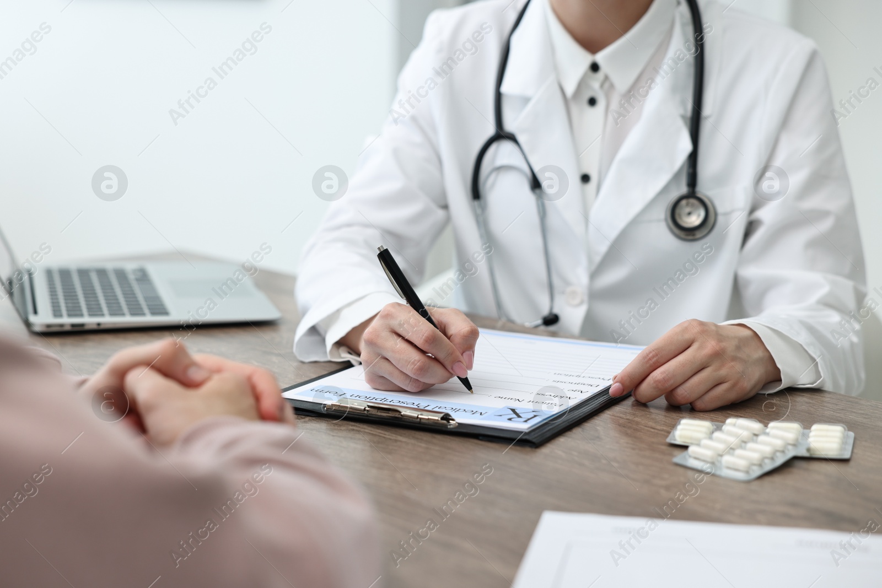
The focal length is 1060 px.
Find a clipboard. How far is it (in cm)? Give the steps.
Location: (502, 390)
Edge pixels: (295, 409), (629, 361)
Size in pixels = sqrt((629 - 295)^2 + (409 - 361)^2) = 337 px
Physical size: about 26.7 cm
Distance = focal length * physical size / size in pixels = 1060 * 26.7 / 337 = 84.0 cm
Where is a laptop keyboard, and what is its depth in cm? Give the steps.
Location: (103, 292)
Edge pixels: (48, 289), (161, 298)
Size in pixels = sqrt((161 - 48)^2 + (298 - 289)^2) = 113 px
Physical size: about 12.3 cm
Distance = focal length * physical size / size in pixels = 1060 * 12.3 / 113 = 115.4 cm
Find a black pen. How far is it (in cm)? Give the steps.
Location: (408, 295)
Edge pixels: (378, 247), (474, 392)
Size in pixels = sqrt((474 - 378)^2 + (392 - 247)^2) = 174 px
Physical size: about 14.4 cm
Distance = focal length * physical size / size in pixels = 1060 * 14.4 / 174 = 87.7 cm
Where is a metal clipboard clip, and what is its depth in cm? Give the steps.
Location: (391, 411)
Edge pixels: (324, 404), (458, 423)
Size in pixels = sqrt((458 - 324)^2 + (423 - 404)^2) = 135 px
Physical size: about 10.2 cm
Distance = focal length * physical size / size in pixels = 1060 * 10.2 / 135 = 80.1 cm
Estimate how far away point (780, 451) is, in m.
0.727
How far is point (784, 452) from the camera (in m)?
0.728
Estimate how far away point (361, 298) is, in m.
1.002
